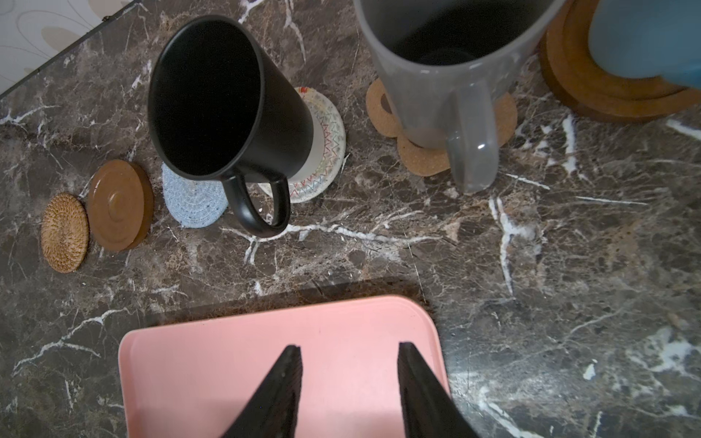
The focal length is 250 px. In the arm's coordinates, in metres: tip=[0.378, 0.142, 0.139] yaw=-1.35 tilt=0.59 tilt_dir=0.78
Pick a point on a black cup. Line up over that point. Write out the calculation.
Black cup: pixel (210, 83)
Spot straight below the gripper: (396, 283)
Error right in the picture ~ -0.120 m
Error up in the picture ~ 0.143 m
Picture right, in the arm's axes = (cos(yaw), sin(yaw)) = (cos(-1.35), sin(-1.35)) = (0.219, -0.976)
Picture up, in the arm's axes = (-sin(yaw), cos(yaw)) = (0.976, 0.219)
Move = error right * picture right + error up * picture up = -0.120 * (0.219, -0.976) + 0.143 * (0.976, 0.219) = (0.113, 0.148) m
New position = tip + move = (0.378, 0.142) + (0.113, 0.148) = (0.491, 0.290) m
Length of the move = sqrt(0.113**2 + 0.148**2) = 0.186 m
Lined up before moving (within 0.02 m)? 0.186 >= 0.02, so no
